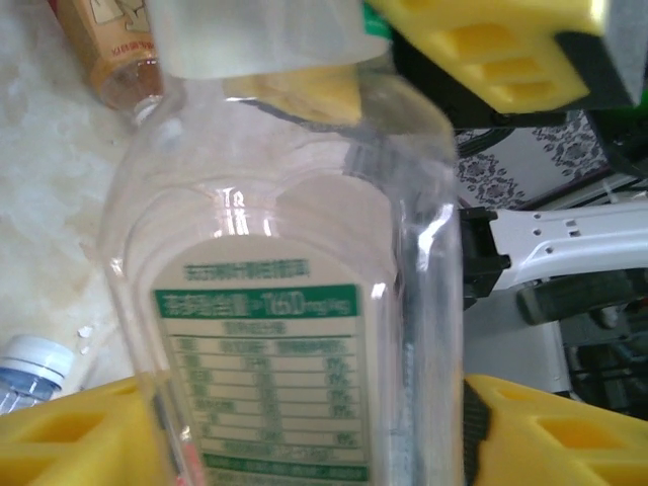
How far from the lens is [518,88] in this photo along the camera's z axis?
78 mm

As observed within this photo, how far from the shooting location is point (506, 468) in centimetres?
7.2

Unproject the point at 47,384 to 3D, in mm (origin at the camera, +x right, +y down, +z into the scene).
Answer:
(-137, 70, 200)

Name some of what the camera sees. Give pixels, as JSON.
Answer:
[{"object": "clear bottle", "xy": [284, 284]}]

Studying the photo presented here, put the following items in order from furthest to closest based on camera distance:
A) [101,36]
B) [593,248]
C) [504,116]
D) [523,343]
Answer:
[523,343], [593,248], [101,36], [504,116]

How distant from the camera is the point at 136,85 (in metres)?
0.298

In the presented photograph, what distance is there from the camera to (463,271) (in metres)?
0.332

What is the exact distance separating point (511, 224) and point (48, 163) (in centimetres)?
36.7

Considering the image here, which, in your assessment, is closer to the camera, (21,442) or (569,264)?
(21,442)

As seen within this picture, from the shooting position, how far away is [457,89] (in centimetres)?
11.8

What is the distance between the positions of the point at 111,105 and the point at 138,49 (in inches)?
2.11

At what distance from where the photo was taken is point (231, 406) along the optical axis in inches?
2.67

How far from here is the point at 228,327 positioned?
2.47 inches

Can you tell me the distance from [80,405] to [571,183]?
0.735m

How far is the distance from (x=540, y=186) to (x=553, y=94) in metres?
0.669

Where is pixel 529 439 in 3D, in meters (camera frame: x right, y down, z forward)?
(0.035, 0.032, 0.064)

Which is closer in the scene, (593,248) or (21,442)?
(21,442)

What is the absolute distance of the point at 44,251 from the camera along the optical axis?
25.0 centimetres
